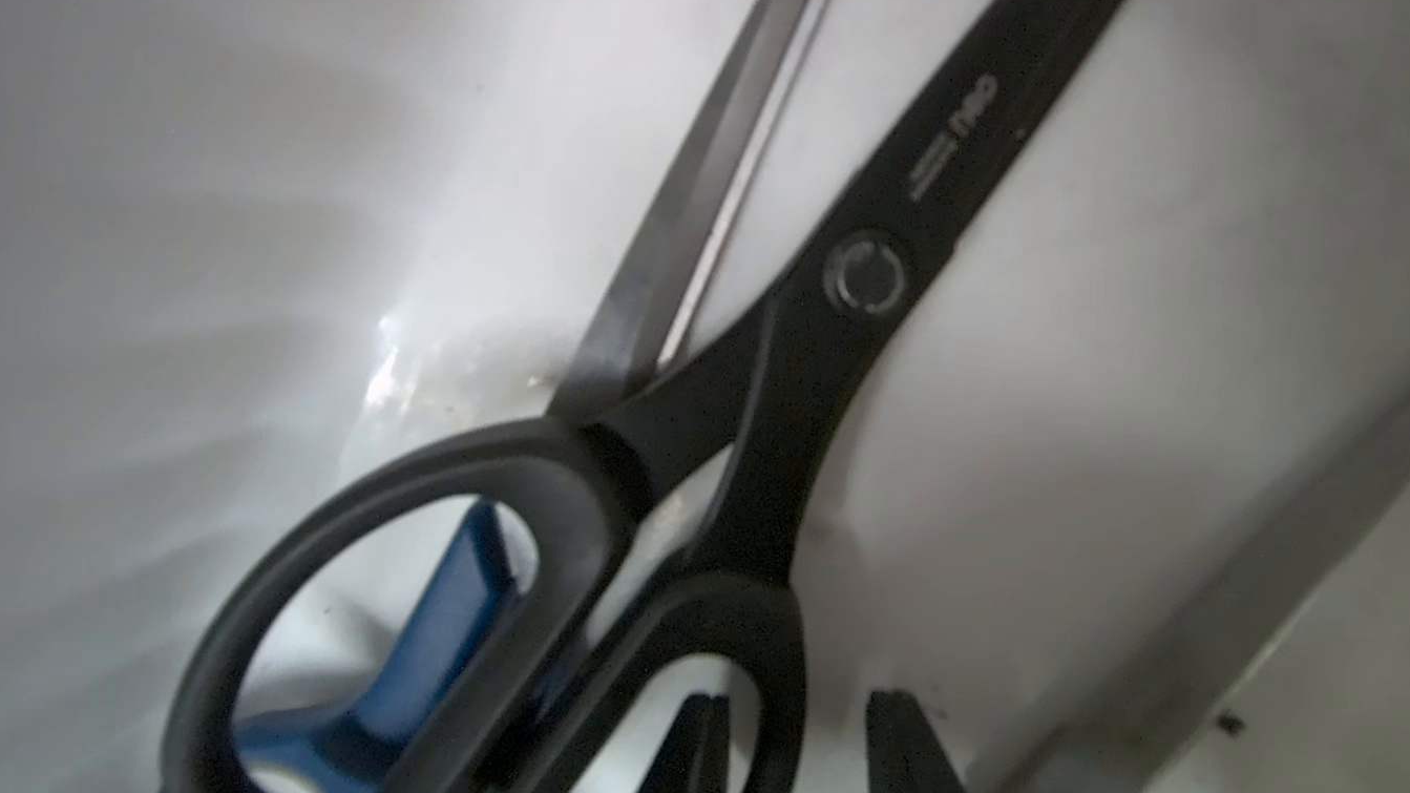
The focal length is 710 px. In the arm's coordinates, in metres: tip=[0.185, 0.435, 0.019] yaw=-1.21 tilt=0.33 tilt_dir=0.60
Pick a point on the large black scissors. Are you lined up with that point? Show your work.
Large black scissors: at (489, 766)
Going straight down, the gripper lands at: (787, 731)
Gap right in the picture ≈ -0.040 m
Gap up in the picture ≈ -0.003 m
Picture right, in the arm's axes = (cos(yaw), sin(yaw)) = (cos(-1.21), sin(-1.21)) = (0.353, -0.936)
Picture up, in the arm's axes = (-sin(yaw), cos(yaw)) = (0.936, 0.353)
Move = gap right × picture right + gap up × picture up = -0.040 × (0.353, -0.936) + (-0.003) × (0.936, 0.353) = (-0.017, 0.036) m
Target = tip + move = (0.185, 0.435) + (-0.017, 0.036) = (0.168, 0.471) m
Length of the move = √((-0.017)² + 0.036²) = 0.040 m
Lined up (within 0.02 m)? 0.040 ≥ 0.02, so no
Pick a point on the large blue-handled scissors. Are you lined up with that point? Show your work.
Large blue-handled scissors: at (321, 753)
Going straight down, the gripper lands at: (787, 731)
Gap right in the picture ≈ -0.063 m
Gap up in the picture ≈ -0.003 m
Picture right, in the arm's axes = (cos(yaw), sin(yaw)) = (cos(-1.21), sin(-1.21)) = (0.353, -0.936)
Picture up, in the arm's axes = (-sin(yaw), cos(yaw)) = (0.936, 0.353)
Move = gap right × picture right + gap up × picture up = -0.063 × (0.353, -0.936) + (-0.003) × (0.936, 0.353) = (-0.025, 0.058) m
Target = tip + move = (0.185, 0.435) + (-0.025, 0.058) = (0.160, 0.493) m
Length of the move = √((-0.025)² + 0.058²) = 0.063 m
Lined up (within 0.02 m)? 0.063 ≥ 0.02, so no
